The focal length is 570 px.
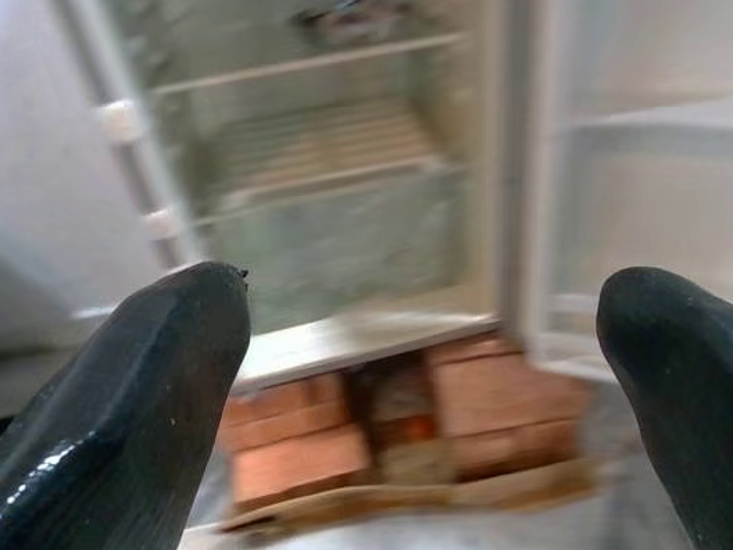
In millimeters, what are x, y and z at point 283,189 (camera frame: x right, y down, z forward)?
(-115, -118, 787)

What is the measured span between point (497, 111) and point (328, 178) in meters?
0.255

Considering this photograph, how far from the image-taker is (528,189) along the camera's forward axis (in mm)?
616

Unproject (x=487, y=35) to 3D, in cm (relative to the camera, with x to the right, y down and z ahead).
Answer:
(13.6, -26.9, 61.9)

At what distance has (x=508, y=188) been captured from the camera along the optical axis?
2.303ft

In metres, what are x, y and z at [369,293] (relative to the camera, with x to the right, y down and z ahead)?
(0.006, 0.031, 0.911)

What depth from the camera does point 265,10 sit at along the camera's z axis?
846mm

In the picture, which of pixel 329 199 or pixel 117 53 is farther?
pixel 329 199

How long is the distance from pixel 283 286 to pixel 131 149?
341mm

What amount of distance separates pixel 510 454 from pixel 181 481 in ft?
2.881

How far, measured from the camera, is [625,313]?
0.092m

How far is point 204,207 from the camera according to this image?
2.558 feet

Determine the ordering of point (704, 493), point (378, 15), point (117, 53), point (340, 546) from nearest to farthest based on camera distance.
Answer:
point (704, 493)
point (117, 53)
point (378, 15)
point (340, 546)

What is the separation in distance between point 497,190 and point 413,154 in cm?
14.5

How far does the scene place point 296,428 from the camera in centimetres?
93.2

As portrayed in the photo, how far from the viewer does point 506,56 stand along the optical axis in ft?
1.948

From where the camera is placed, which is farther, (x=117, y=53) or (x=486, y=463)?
(x=486, y=463)

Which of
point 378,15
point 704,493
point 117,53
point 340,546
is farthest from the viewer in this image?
point 340,546

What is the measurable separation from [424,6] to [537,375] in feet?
1.840

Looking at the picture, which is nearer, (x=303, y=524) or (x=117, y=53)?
(x=117, y=53)

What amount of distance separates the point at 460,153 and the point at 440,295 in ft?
0.778

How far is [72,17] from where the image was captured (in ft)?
1.664

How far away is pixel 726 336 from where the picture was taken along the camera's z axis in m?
0.069
